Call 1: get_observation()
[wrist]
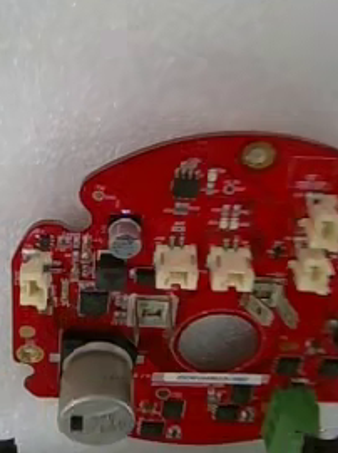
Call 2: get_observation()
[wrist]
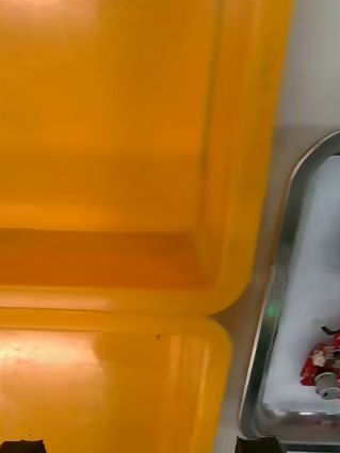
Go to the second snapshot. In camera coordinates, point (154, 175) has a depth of 269mm.
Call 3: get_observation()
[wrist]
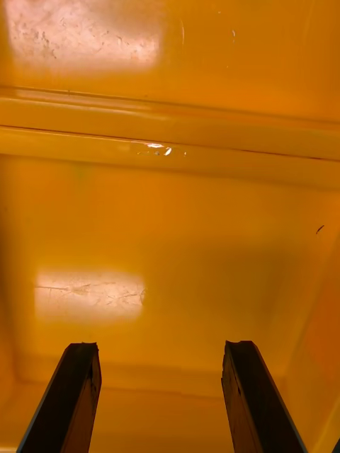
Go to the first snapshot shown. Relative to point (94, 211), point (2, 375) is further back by 31mm.
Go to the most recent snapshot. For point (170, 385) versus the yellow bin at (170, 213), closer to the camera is the yellow bin at (170, 213).
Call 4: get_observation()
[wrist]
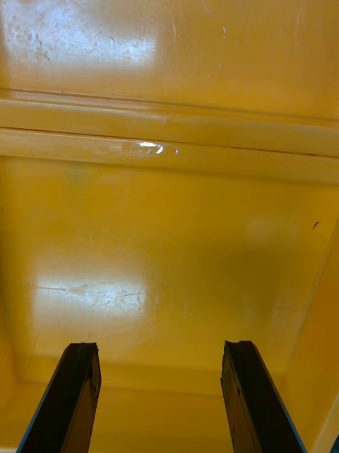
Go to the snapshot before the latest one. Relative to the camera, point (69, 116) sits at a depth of 147mm.
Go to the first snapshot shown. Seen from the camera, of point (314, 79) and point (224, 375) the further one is point (224, 375).
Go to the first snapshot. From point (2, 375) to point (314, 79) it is 98mm.
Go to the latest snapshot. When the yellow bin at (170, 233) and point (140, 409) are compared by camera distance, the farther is point (140, 409).
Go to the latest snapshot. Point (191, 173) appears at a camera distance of 223mm.
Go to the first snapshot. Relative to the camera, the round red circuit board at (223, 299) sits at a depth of 144mm.
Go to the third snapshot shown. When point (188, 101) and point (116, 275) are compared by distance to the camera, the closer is point (188, 101).
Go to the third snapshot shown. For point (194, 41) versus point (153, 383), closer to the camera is point (194, 41).
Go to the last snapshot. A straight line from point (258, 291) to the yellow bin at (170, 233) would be 104mm long.
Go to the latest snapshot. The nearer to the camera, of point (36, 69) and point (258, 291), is point (36, 69).
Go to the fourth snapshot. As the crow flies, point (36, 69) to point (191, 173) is 138mm.
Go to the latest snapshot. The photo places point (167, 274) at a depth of 259mm.
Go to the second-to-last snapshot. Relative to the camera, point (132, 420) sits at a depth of 300mm.
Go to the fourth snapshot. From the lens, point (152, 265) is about 256mm away.
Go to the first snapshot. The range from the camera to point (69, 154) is 137mm.
